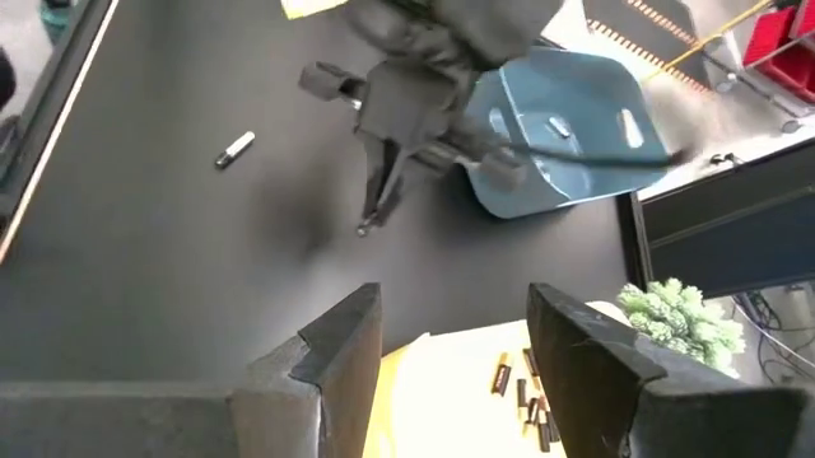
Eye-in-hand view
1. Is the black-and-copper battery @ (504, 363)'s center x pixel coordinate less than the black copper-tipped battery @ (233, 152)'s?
no
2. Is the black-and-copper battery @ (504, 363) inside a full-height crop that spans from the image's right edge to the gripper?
yes
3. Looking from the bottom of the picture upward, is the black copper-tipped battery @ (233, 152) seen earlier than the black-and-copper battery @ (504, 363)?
no
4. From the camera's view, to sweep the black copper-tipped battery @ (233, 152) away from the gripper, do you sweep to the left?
yes
